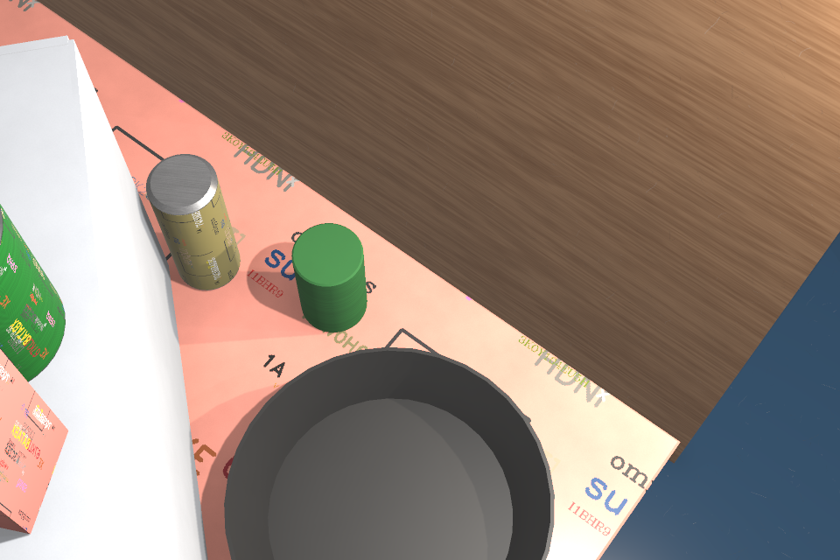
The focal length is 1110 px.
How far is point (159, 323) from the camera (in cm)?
81.4
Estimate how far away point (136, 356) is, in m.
0.678
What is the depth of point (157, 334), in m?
0.793
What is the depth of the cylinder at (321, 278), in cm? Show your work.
Actual size ≈ 5.2 cm
Opposite edges: (296, 283), (364, 272)
Size in the image = √((364 − 296)² + (283 − 272)²) = 69 px
Depth = focal length × actual size ÷ size in the image = 1110 × 5.2 ÷ 69 = 83.7 cm
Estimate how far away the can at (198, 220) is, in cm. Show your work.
Actual size ≈ 5.1 cm
Opposite edges: (162, 232), (227, 212)
Size in the image = √((227 − 162)² + (232 − 212)²) = 68 px
Depth = focal length × actual size ÷ size in the image = 1110 × 5.1 ÷ 68 = 83.2 cm
